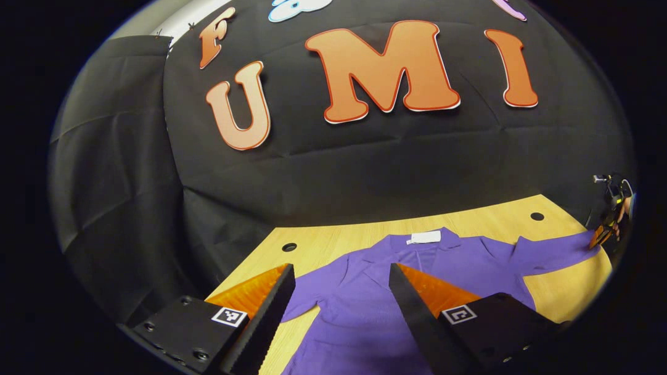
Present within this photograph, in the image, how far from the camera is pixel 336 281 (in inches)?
18.56

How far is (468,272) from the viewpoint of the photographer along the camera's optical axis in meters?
0.363

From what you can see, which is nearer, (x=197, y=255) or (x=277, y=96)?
(x=277, y=96)

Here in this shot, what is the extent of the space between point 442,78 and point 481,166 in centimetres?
32.3

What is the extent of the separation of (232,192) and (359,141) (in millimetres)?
594

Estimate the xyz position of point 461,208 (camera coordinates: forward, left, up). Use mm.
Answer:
(596, -457, -88)

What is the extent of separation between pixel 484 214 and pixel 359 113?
1.909ft

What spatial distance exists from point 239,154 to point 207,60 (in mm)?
517

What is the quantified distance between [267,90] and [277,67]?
91 mm

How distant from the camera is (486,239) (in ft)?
1.379

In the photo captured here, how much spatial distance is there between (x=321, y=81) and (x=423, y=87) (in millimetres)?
282

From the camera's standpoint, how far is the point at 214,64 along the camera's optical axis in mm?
533

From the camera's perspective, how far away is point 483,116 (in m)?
0.383

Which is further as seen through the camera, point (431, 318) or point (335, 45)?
point (335, 45)

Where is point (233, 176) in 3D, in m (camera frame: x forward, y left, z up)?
(0.742, 0.412, 0.049)

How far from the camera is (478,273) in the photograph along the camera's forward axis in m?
0.346

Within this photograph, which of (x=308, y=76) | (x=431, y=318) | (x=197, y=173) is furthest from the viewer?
(x=197, y=173)

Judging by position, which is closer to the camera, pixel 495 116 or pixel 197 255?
pixel 495 116

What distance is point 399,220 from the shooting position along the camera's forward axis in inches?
27.26

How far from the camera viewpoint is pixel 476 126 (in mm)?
414

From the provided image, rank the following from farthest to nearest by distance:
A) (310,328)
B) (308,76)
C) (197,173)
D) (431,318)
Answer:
(197,173) → (308,76) → (310,328) → (431,318)

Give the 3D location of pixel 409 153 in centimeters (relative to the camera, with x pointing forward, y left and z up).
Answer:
(53.7, -22.2, 11.3)

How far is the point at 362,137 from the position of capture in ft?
1.796
